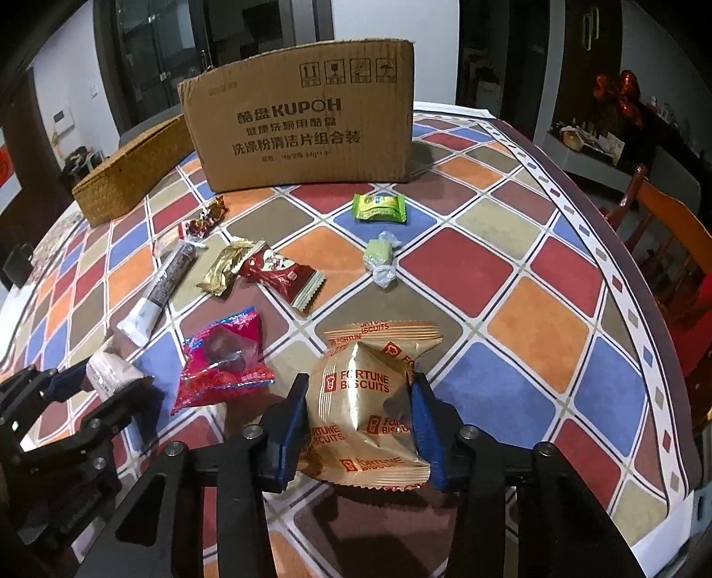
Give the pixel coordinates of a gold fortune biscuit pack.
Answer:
(365,414)

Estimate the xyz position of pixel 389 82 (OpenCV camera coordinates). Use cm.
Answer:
(2.4, -18.5, 16.9)

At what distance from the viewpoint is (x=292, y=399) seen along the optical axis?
0.09 meters

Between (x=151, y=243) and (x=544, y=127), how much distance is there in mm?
2784

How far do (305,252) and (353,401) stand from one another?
144 millimetres

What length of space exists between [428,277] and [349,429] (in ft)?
0.41

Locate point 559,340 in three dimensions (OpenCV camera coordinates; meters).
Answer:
(0.131, 0.022, 0.146)

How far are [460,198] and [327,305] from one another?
0.569 ft

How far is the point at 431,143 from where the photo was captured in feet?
1.10

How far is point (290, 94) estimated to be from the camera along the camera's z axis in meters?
0.18

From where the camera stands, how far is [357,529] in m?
0.10

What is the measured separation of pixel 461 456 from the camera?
0.216 feet

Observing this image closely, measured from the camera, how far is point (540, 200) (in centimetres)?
24.6

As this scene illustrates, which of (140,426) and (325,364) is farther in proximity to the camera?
(140,426)

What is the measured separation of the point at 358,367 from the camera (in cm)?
9.3

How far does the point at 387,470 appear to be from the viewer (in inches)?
3.17

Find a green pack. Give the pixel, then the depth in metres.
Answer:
(381, 207), 0.216 metres

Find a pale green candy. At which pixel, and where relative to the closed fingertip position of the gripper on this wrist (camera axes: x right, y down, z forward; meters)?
(378, 260), offset (0.011, -0.067, 0.050)

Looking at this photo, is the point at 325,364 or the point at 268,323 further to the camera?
the point at 268,323

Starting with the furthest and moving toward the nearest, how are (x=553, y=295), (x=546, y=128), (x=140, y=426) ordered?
1. (x=546, y=128)
2. (x=553, y=295)
3. (x=140, y=426)
